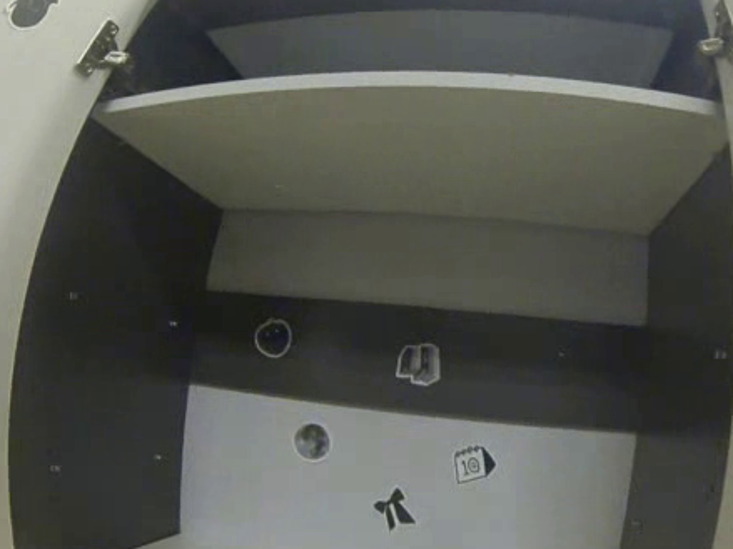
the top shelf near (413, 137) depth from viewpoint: 40 centimetres
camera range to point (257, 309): 59 centimetres
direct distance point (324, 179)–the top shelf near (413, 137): 13 centimetres
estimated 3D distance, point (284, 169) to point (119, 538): 44 centimetres
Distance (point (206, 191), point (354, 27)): 25 centimetres
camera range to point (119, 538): 43 centimetres
